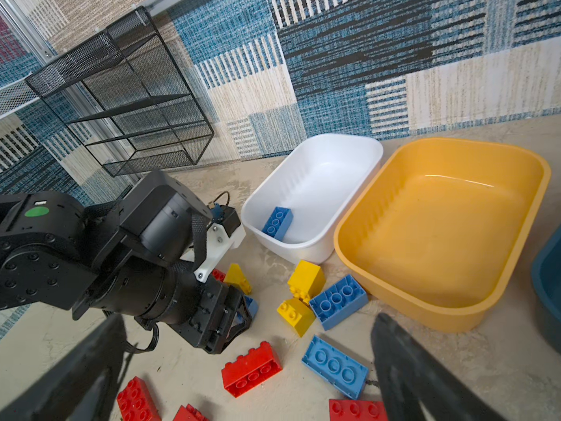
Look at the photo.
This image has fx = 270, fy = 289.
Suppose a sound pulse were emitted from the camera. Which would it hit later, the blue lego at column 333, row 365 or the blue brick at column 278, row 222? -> the blue brick
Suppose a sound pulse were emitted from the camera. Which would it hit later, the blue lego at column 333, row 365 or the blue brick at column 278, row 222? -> the blue brick
